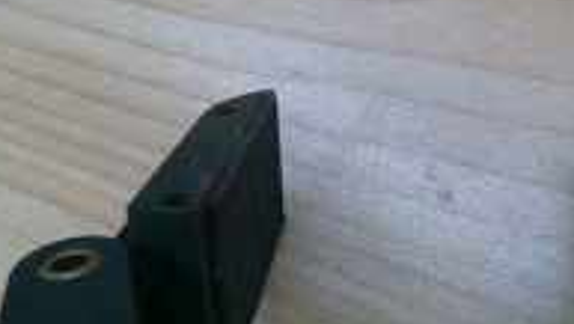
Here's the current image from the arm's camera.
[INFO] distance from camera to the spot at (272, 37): 13 centimetres
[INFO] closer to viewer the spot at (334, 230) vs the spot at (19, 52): the spot at (334, 230)
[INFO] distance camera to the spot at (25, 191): 12 centimetres
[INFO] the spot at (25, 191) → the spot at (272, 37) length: 5 centimetres
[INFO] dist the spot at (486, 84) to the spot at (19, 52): 9 centimetres
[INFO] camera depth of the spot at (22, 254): 12 centimetres
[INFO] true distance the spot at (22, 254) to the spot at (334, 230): 5 centimetres
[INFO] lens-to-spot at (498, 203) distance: 11 centimetres
